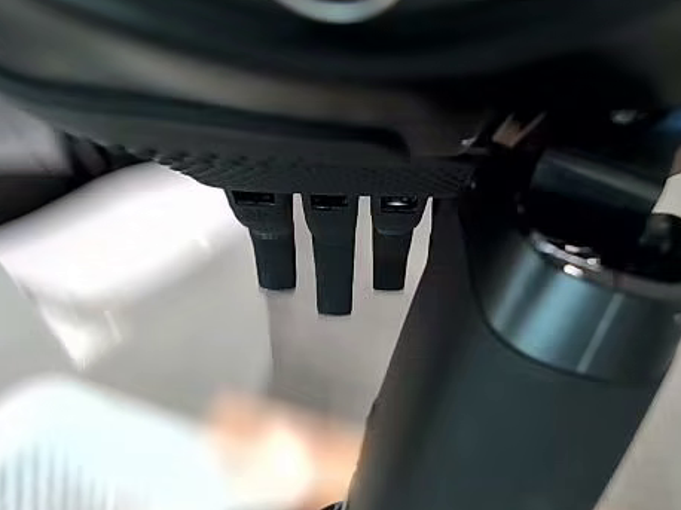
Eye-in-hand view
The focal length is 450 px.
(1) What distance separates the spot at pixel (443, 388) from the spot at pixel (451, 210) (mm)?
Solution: 28 millimetres
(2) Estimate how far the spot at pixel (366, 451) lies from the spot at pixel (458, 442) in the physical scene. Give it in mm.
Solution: 31 millimetres
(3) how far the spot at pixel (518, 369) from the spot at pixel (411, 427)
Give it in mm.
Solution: 23 millimetres
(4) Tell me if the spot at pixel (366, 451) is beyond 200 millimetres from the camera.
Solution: no
